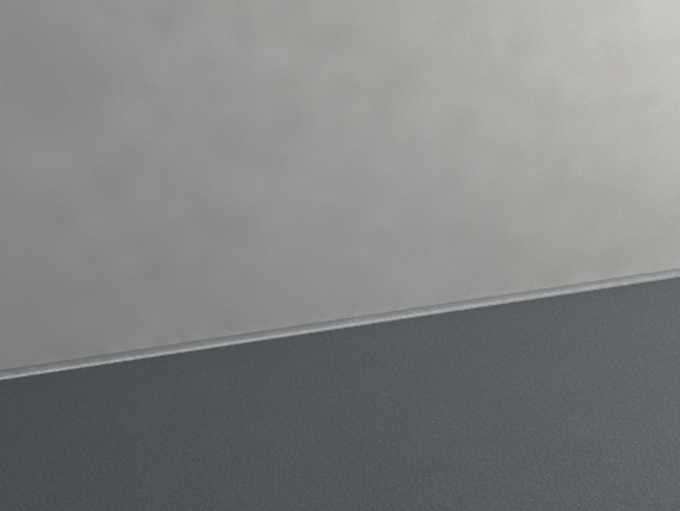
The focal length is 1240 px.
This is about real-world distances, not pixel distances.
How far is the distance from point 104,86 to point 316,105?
813 mm

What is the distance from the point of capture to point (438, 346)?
202 inches

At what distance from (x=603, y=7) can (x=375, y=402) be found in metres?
1.84

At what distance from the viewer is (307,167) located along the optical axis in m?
5.07

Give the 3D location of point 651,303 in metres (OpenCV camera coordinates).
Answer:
(1.36, 0.21, 5.35)

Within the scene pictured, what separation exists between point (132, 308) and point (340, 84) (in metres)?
1.26

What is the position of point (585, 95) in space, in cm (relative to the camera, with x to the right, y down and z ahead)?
(102, -67, 515)

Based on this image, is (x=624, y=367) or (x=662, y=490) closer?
(x=662, y=490)

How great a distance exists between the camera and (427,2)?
16.0 ft

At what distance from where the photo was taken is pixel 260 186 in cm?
506

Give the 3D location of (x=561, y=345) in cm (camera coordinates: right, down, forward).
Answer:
(92, 37, 507)

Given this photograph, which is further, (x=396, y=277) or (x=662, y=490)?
(x=396, y=277)

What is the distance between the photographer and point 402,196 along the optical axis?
5.19 m

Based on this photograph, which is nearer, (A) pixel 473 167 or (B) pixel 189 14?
(B) pixel 189 14

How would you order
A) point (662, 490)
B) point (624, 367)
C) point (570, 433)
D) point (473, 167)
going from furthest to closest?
point (473, 167), point (624, 367), point (570, 433), point (662, 490)

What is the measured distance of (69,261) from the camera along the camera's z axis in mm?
5051

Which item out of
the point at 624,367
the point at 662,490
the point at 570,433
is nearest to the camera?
the point at 662,490

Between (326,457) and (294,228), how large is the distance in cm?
110

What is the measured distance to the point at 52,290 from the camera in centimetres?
509

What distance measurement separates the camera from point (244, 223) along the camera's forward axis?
512 cm

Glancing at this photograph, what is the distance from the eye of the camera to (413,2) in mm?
4874

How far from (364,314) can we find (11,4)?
188 cm

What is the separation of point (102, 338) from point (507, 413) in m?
1.73
